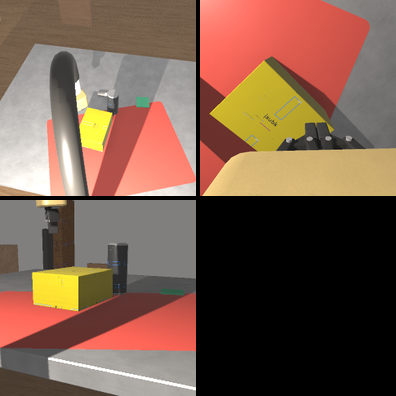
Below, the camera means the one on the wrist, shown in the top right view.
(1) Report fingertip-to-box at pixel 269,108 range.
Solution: around 10.3 cm
